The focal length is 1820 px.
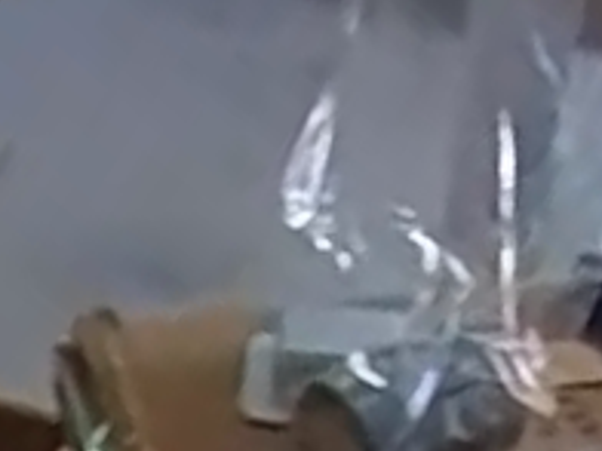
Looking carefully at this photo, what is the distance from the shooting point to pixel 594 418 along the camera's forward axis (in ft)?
2.588

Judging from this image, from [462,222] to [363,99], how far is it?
3.54 inches

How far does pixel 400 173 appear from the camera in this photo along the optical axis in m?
0.871

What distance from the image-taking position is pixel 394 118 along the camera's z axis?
0.875 m

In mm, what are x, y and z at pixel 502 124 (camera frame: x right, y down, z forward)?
(86, -43, 774)

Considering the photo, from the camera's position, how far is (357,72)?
89.6 cm

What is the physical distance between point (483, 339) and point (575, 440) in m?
0.076

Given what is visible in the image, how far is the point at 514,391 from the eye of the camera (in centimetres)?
73.0

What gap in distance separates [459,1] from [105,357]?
0.223 m

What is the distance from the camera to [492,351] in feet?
2.371

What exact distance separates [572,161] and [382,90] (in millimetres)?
143

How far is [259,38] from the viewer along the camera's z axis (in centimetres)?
248.8

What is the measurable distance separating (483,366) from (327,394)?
6.5 cm

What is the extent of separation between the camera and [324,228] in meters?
0.871

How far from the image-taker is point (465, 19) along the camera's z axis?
2.665 ft

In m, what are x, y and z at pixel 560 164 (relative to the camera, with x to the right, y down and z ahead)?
(0.111, -0.026, 0.770)

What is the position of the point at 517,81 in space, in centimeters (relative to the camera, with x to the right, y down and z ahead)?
(9.4, -6.2, 78.1)
